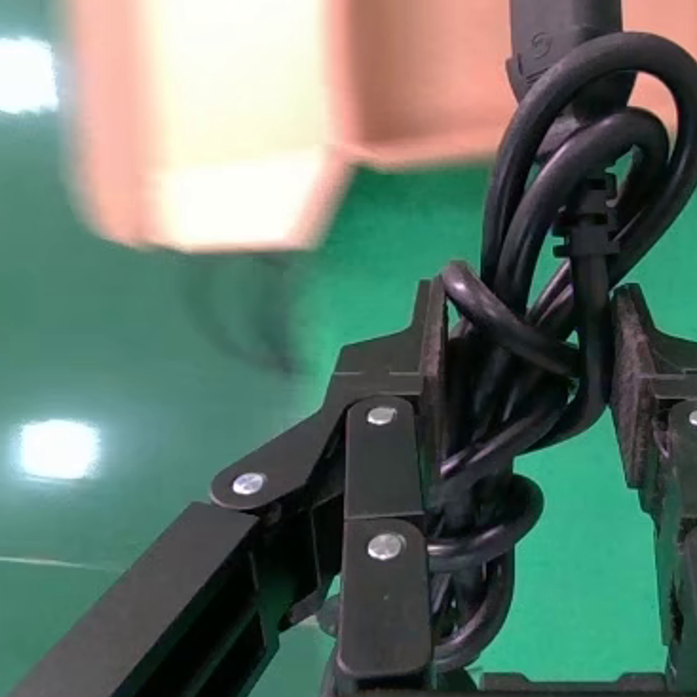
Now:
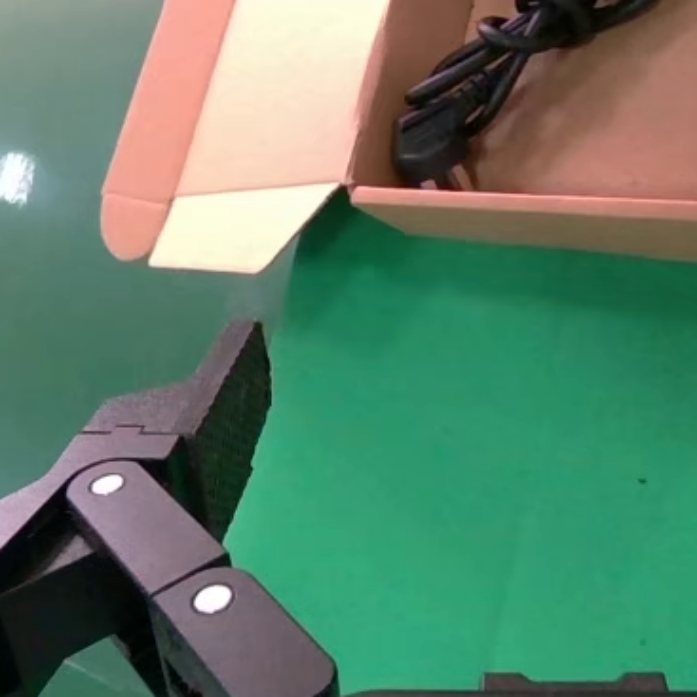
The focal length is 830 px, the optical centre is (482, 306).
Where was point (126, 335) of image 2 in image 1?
[151, 312]
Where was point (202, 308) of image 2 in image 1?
[219, 274]
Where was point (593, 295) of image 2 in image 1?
hidden
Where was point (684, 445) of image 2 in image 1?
[675, 303]
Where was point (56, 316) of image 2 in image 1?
[70, 308]
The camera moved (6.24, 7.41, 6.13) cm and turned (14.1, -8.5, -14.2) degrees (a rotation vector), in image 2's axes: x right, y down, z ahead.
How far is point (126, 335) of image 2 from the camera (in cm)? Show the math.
In image 1: (151, 312)
Lens distortion: small
Corrected for the turn = (151, 312) rotated by (-14.1, 8.5, 14.2) degrees = (264, 448)
Parallax in x = 264 − 126 = 138 px
Pixels from centre = 264 − 482 = -218 px
Depth = (focal length × move right − pixels from centre × move ahead) ÷ parallax = (830 × 6.24 − (-218) × 6.13) ÷ 138 = (5179.2 − (-1336.34)) ÷ 138 = 6515.54 ÷ 138 = 47.2 cm
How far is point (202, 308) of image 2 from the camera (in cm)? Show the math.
In image 1: (219, 274)
Lens distortion: small
Corrected for the turn = (219, 274) rotated by (-14.1, 8.5, 14.2) degrees = (337, 429)
Parallax in x = 337 − 202 = 135 px
Pixels from centre = 337 − 482 = -145 px
Depth = (focal length × move right − pixels from centre × move ahead) ÷ parallax = (830 × 6.24 − (-145) × 6.13) ÷ 135 = (5179.2 − (-888.85)) ÷ 135 = 6068.05 ÷ 135 = 44.9 cm
